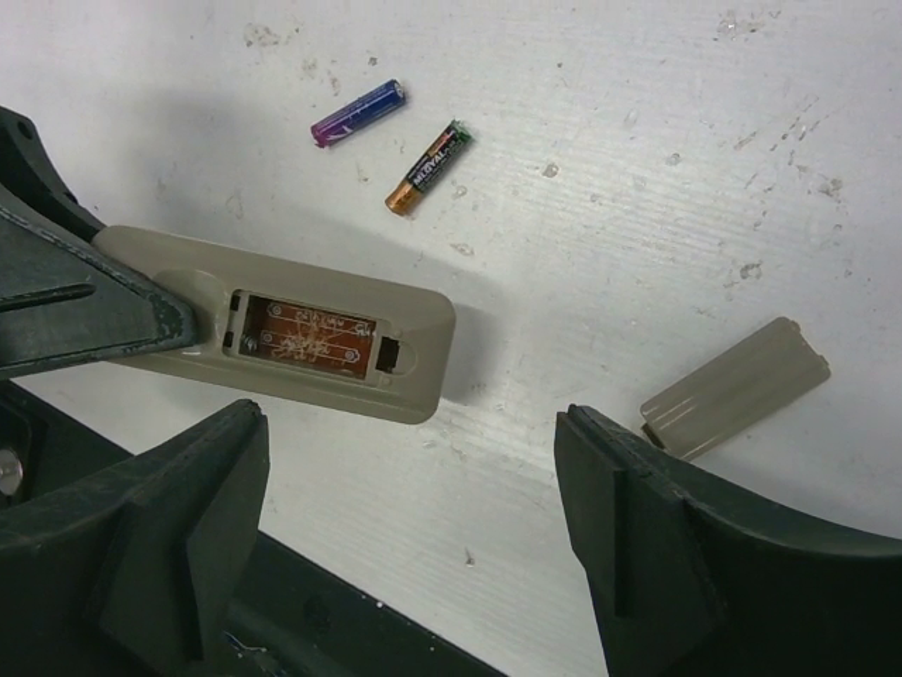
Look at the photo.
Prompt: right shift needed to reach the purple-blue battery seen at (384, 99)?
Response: Nope

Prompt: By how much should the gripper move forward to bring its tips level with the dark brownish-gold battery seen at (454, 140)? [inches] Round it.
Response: 5 in

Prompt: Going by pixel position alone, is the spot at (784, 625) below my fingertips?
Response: Yep

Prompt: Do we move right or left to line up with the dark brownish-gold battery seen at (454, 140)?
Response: Right

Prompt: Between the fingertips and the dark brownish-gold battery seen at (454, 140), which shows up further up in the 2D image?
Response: The dark brownish-gold battery seen at (454, 140)

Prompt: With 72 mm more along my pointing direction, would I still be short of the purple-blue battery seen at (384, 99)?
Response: Yep

